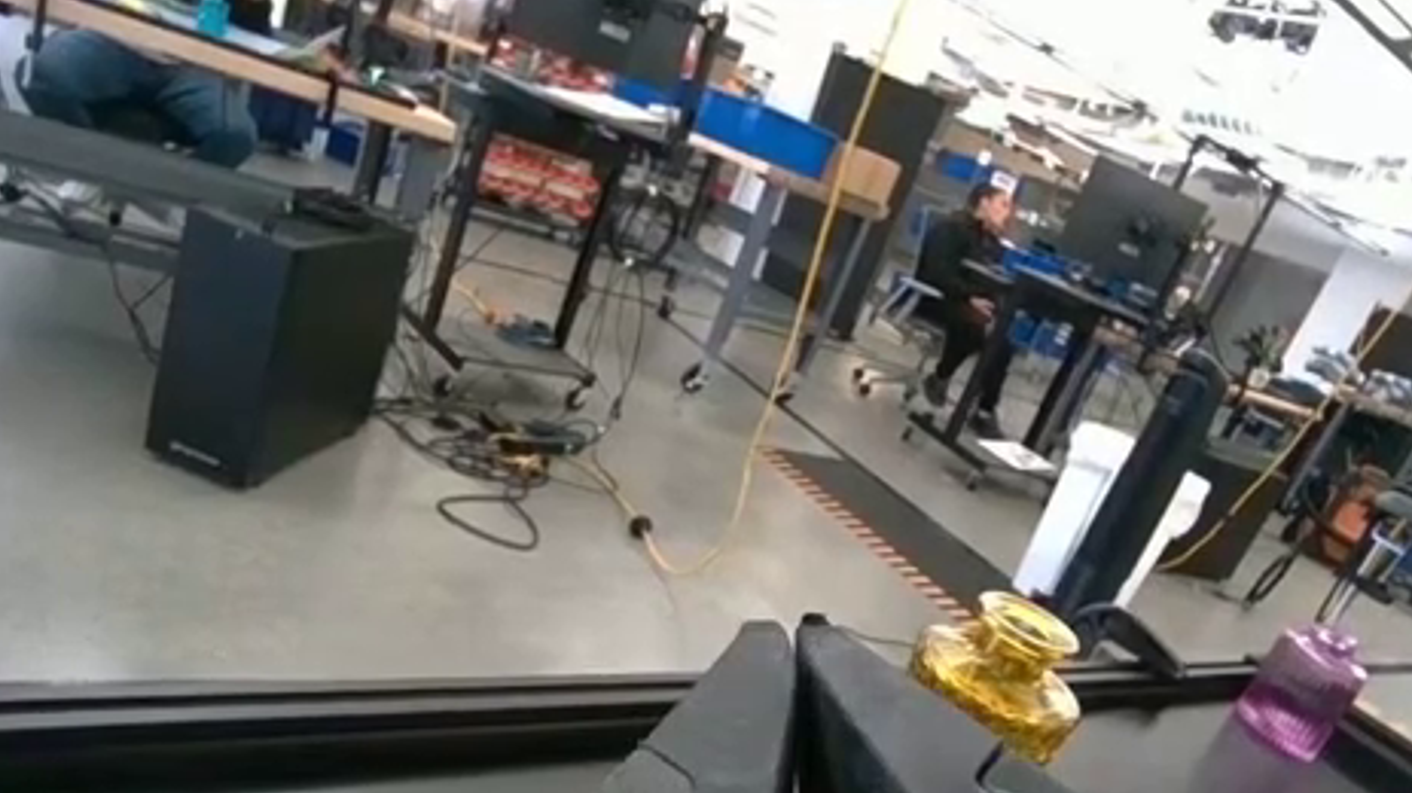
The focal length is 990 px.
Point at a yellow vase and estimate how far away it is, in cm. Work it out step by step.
Location: (998, 672)
Endpoints: (956, 623), (1079, 719)
Apparent span = sqrt((1079 - 956)**2 + (719 - 623)**2) = 156 px
True span ~ 6.3 cm
Distance from the camera = focal length * true span / apparent span = 990 * 6.3 / 156 = 40.0 cm
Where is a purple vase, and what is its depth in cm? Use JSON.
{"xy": [1297, 690], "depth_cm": 66.2}
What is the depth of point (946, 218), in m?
4.990
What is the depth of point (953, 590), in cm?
322.7
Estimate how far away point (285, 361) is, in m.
2.129
